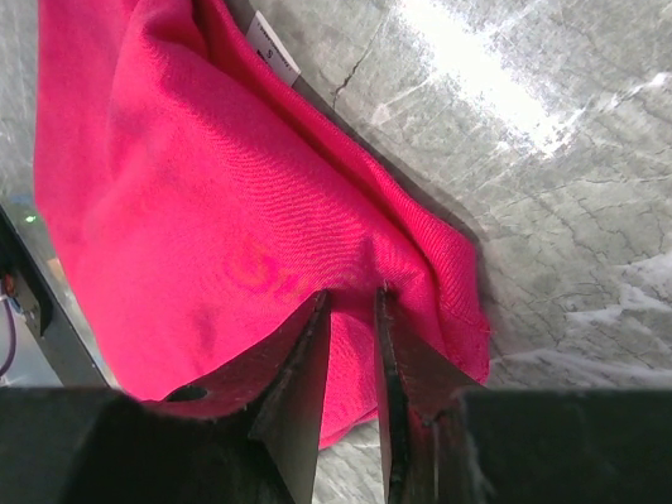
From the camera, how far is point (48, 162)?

Around 10.6 in.

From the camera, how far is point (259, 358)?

Around 3.7 in.

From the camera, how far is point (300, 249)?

Around 5.8 in.

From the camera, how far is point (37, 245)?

Around 17.5 in.

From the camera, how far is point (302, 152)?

Around 5.7 in.

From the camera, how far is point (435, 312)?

Around 5.3 in.

